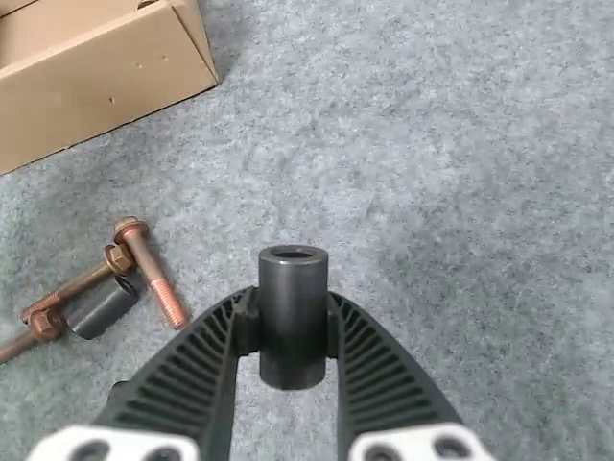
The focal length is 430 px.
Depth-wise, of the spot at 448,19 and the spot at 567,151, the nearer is the spot at 567,151.
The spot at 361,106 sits 27 cm from the camera.
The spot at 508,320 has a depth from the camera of 20 cm.
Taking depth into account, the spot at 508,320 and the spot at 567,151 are 10 cm apart.
